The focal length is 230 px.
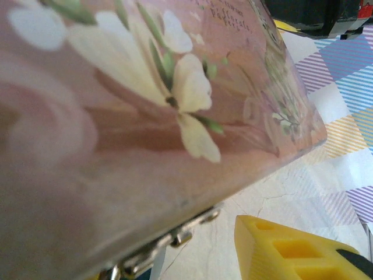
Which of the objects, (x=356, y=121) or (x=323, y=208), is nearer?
(x=323, y=208)

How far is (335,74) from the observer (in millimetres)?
556

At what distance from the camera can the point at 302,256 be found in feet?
0.228

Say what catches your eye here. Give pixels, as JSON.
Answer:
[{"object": "small metal fitting", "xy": [175, 236]}]

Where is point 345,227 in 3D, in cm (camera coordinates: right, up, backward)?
(29.5, -15.8, -41.1)

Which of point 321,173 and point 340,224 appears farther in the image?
point 321,173

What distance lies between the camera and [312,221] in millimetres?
302

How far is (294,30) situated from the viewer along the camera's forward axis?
0.156m

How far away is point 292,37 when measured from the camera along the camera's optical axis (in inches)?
23.61

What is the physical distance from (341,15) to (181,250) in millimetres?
158

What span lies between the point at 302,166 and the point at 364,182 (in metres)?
0.326

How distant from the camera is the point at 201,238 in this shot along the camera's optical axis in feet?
0.480

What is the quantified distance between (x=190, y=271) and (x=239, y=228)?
0.064 meters

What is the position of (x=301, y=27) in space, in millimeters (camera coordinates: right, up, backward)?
(77, 73, -147)

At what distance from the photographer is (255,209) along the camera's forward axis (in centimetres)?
20.8

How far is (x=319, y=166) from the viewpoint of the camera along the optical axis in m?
0.443

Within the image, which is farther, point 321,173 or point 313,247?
point 321,173

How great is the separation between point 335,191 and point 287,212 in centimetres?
27.8
